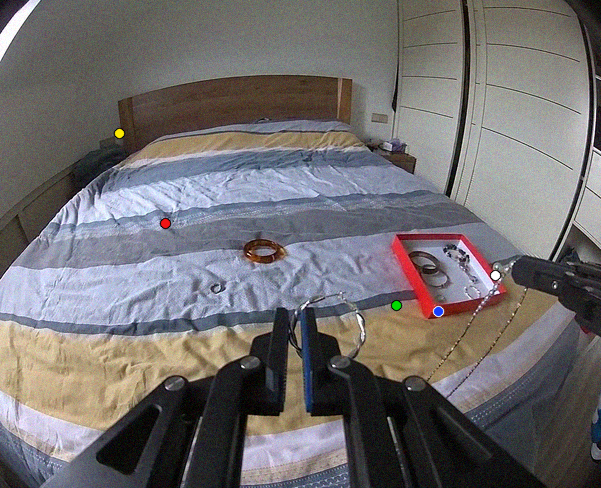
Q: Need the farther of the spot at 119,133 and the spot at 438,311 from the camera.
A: The more distant is the spot at 119,133.
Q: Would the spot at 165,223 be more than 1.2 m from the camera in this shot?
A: No.
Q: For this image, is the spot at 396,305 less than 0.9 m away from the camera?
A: Yes.
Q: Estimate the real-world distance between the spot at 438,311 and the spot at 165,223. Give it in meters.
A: Around 0.681 m, point to point.
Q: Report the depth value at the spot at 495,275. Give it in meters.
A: Roughly 0.403 m from the viewpoint.
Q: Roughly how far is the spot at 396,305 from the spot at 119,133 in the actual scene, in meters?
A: Straight line: 2.206 m.
